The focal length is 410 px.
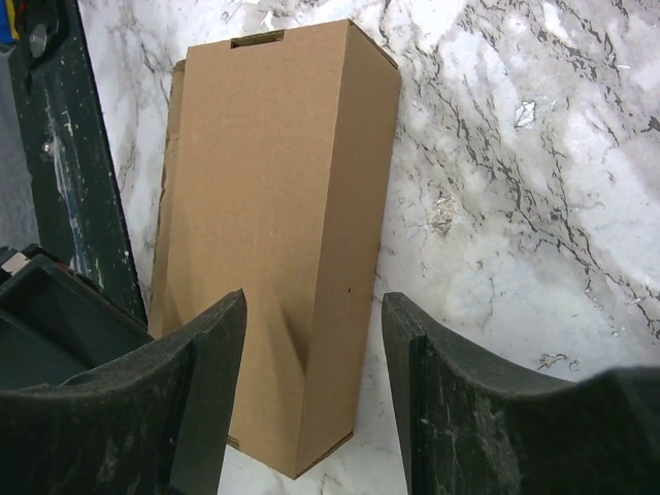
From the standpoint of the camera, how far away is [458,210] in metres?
0.18

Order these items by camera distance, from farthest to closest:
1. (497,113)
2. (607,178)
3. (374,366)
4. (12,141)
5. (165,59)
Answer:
1. (12,141)
2. (165,59)
3. (374,366)
4. (497,113)
5. (607,178)

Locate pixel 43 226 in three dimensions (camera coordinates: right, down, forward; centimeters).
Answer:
(-27.3, -2.2, 38.0)

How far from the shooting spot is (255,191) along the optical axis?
0.17 meters

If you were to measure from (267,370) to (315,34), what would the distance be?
13.5 cm

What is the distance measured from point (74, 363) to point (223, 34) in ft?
0.69

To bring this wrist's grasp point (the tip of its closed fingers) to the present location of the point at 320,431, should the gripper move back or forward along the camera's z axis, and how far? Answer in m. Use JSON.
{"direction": "forward", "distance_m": 0.025}

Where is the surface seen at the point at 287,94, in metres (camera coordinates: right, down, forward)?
(-0.018, -0.063, 0.163)

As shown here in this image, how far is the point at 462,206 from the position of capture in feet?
0.58

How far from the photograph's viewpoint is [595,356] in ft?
0.50

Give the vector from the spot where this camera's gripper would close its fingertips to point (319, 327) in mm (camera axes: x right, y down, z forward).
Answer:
(2, 13, 12)

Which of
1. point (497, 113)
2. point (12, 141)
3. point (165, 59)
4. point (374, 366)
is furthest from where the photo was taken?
point (12, 141)

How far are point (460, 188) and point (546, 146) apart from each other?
0.121 ft

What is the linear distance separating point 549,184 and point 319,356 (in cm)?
11.5

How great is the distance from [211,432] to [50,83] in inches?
16.22

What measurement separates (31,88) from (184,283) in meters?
0.35

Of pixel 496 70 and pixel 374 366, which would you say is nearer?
pixel 496 70

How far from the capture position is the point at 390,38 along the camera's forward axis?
0.20m

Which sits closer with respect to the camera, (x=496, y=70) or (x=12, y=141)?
(x=496, y=70)

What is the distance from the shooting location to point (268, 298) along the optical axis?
168mm

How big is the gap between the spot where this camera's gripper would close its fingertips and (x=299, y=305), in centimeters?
1.2

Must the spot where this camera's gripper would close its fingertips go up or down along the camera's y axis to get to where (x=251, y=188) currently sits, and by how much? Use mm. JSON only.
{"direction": "up", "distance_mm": 44}

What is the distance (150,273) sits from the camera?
29.4 cm

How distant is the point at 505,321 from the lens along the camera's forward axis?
169 mm

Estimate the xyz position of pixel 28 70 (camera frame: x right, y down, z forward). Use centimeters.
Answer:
(-30.0, -17.7, 39.7)

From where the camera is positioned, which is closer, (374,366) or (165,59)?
(374,366)

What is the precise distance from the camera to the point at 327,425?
0.18 m
